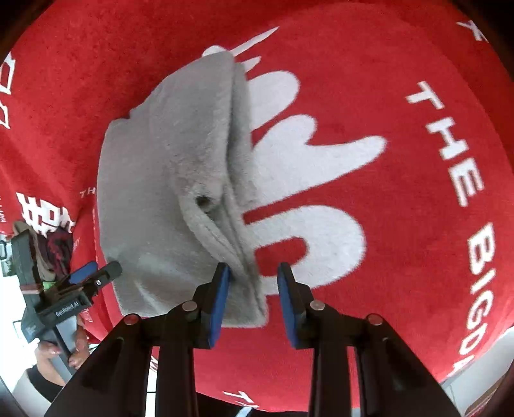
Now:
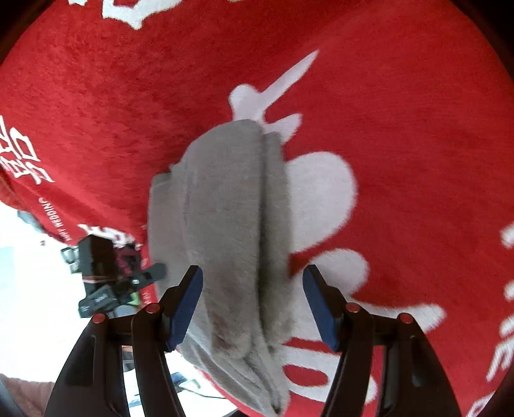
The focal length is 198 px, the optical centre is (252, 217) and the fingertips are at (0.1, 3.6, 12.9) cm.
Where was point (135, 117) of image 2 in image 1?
[128, 45]
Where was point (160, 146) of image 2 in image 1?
[132, 84]
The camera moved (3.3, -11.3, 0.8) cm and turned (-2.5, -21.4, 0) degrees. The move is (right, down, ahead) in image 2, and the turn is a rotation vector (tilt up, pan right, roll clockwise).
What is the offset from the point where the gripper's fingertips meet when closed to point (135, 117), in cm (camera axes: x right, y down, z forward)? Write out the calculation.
In image 1: (128, 45)
Lens distortion: too large to triangulate
Depth by eye ≈ 17.1 cm
Right of the camera ≈ -13.0 cm
Down from the camera ≈ -11.3 cm
From the fingertips = (right, down, depth) − fingertips = (-13.0, -11.3, 17.1) − (0.1, 3.6, 12.9) = (-13.1, -14.9, 4.2) cm
Is that point where the fingertips would close? no
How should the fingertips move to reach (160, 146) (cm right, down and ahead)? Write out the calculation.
In image 1: (132, 84)
Lens distortion: too large to triangulate
Depth by eye ≈ 24.0 cm
Right of the camera ≈ -12.8 cm
Down from the camera ≈ -10.0 cm
From the fingertips = (right, down, depth) − fingertips = (-12.8, -10.0, 24.0) − (0.1, 3.6, 12.9) = (-12.9, -13.6, 11.1) cm
Is that point where the fingertips would close? no
